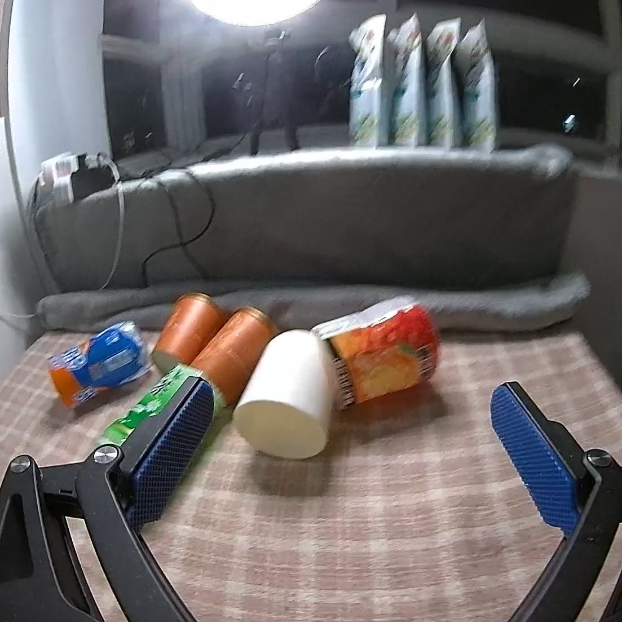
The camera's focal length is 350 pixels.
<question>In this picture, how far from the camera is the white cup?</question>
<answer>roughly 23.4cm</answer>
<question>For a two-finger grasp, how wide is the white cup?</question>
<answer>roughly 6.7cm</answer>
